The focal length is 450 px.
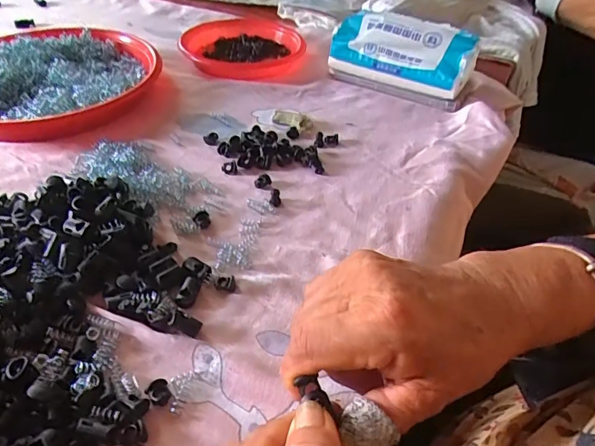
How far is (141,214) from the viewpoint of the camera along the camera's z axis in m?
0.35

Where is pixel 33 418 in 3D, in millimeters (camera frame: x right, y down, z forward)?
(-139, 103, 224)

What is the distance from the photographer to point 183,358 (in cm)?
26.4

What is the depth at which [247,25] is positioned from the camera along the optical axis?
71.0cm

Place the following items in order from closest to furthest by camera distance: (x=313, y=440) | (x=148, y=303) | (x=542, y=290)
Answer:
(x=313, y=440) < (x=542, y=290) < (x=148, y=303)

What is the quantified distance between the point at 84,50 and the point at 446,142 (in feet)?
1.50

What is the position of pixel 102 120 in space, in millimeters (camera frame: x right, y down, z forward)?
(-201, -105, 458)

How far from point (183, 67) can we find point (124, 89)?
0.455 feet

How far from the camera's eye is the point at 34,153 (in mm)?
421

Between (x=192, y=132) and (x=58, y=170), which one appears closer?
(x=58, y=170)

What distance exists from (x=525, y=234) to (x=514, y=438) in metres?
0.99

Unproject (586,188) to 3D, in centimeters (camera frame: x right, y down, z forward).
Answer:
(58.8, -6.8, 97.4)

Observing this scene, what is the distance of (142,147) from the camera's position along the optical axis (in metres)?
0.44

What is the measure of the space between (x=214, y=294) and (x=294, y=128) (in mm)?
233

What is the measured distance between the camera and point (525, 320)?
0.23m

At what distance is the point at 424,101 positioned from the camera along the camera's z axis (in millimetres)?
566

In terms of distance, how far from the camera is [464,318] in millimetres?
206

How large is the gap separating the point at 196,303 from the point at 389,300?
151 millimetres

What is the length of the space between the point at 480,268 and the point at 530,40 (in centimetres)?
66.3

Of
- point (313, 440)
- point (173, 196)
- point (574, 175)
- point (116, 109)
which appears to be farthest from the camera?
point (574, 175)

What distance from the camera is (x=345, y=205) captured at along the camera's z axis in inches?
15.45

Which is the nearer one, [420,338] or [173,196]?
[420,338]

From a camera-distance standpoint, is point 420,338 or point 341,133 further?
point 341,133
